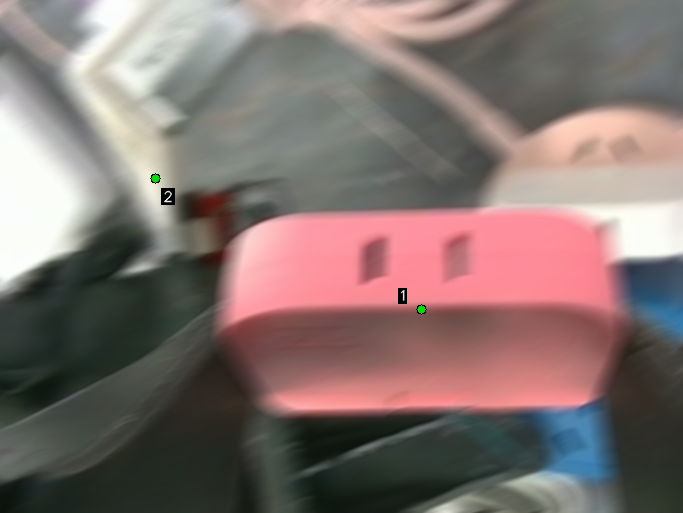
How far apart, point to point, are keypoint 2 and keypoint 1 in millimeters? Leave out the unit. 118
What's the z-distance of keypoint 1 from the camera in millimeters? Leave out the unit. 114
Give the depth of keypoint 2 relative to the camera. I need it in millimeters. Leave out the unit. 211
